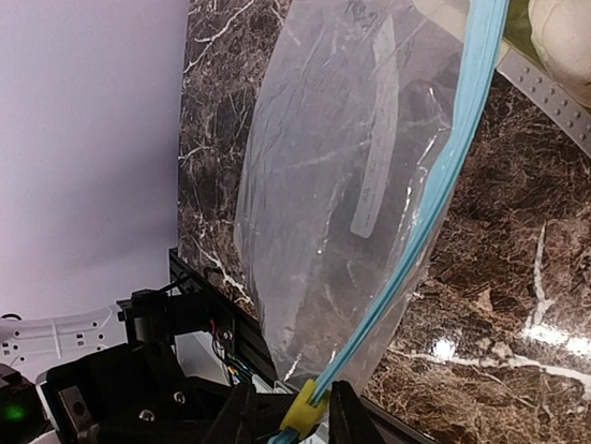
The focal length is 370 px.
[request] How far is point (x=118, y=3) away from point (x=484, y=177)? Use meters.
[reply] 0.702 m
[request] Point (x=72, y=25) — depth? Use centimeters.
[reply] Roughly 52.5 cm.
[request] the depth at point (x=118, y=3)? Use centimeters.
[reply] Approximately 56.5 cm.
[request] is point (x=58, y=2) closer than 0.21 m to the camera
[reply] no
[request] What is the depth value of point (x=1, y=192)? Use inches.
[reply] Around 20.1 in.
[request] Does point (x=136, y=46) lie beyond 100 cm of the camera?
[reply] no
